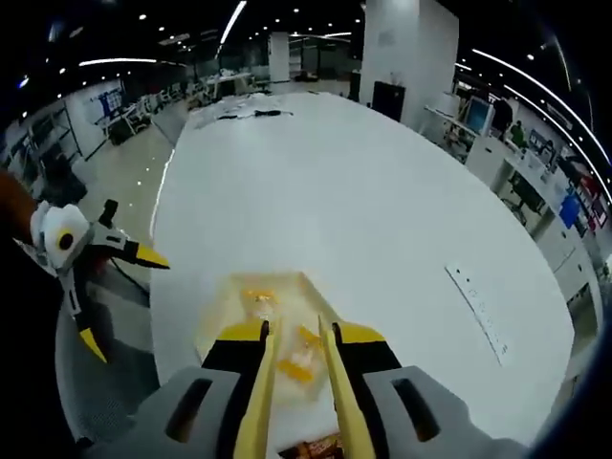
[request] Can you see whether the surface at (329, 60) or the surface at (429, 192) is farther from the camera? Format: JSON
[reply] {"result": "surface at (329, 60)"}
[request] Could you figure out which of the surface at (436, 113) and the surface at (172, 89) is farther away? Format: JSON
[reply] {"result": "surface at (172, 89)"}
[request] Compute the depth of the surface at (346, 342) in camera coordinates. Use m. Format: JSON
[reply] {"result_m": 0.082}
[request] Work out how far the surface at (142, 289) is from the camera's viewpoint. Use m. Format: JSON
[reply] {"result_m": 0.293}
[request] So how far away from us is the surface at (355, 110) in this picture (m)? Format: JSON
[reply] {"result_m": 1.065}
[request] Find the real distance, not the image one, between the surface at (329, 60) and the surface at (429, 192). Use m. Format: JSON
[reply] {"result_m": 5.559}
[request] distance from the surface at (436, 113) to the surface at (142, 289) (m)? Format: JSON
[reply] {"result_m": 2.774}
